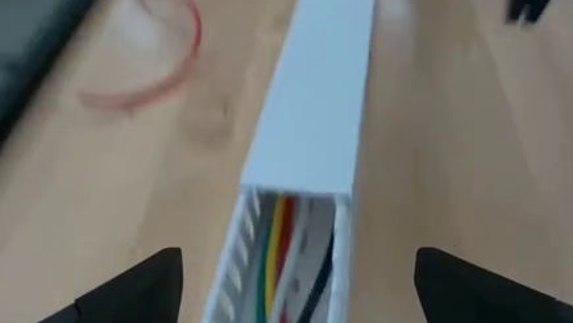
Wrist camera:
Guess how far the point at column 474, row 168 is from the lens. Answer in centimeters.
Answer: 24.2 cm
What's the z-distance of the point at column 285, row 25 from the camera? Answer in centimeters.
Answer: 36.1 cm
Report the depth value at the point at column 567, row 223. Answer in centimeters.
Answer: 21.2 cm
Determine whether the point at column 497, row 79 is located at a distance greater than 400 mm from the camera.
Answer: no
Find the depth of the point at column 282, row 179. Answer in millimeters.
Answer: 186 mm
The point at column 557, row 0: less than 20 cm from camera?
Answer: no
